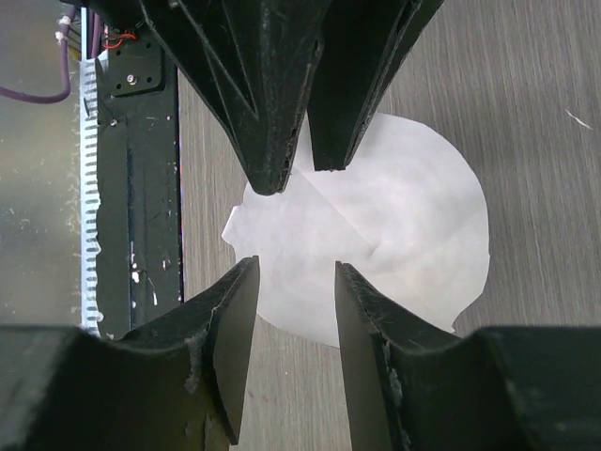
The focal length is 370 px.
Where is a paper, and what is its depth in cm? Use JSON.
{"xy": [334, 221], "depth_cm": 20.4}
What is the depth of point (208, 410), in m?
0.07
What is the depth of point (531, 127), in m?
0.31
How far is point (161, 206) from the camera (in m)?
0.40
